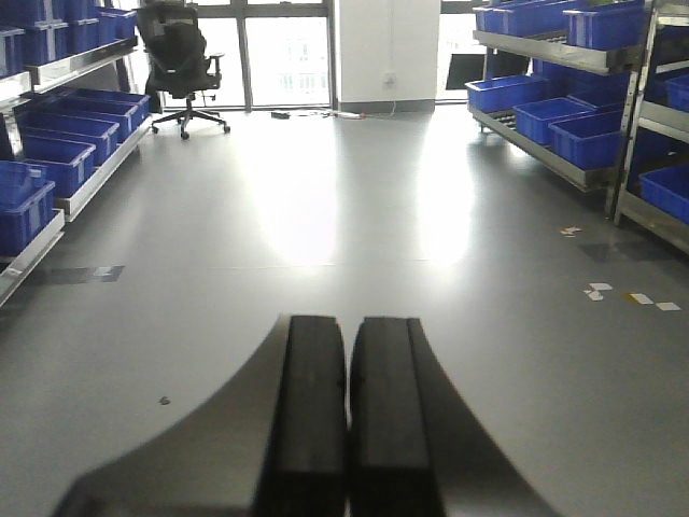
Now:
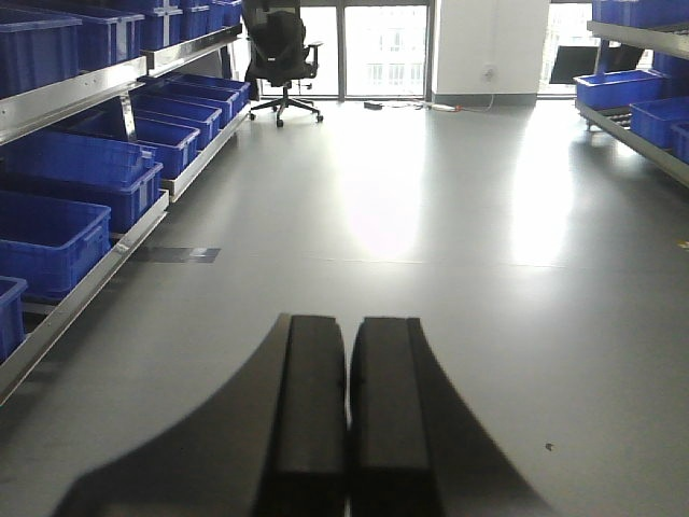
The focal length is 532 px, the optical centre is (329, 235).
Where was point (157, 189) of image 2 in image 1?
[50, 208]
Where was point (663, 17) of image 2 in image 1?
[539, 25]
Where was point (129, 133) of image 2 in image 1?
[16, 151]
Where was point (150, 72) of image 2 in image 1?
[35, 88]
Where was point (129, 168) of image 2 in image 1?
[17, 188]
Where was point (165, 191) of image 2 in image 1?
[59, 210]
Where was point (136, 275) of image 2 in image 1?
[32, 301]
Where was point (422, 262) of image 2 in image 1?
[334, 264]
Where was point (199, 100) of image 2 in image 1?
[94, 115]
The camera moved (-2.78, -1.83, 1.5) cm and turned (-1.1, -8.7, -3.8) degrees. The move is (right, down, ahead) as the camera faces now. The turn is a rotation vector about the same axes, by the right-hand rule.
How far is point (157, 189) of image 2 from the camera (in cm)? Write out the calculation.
Same point in image 1: (50, 208)
Lens distortion: small
With the camera's turn undone = (50, 208) rotated by (1.1, 8.7, 3.8) degrees = (148, 185)
Disparity in x = 148 - 157 = -9 px, too small to triangulate
Depth by eye ≈ 209.7 cm
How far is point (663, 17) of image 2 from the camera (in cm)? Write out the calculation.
Same point in image 1: (539, 25)
Lens distortion: small
With the camera's turn undone = (539, 25) rotated by (1.1, 8.7, 3.8) degrees = (657, 14)
Disparity in x = 657 - 663 = -6 px, too small to triangulate
Depth by eye ≈ 276.2 cm
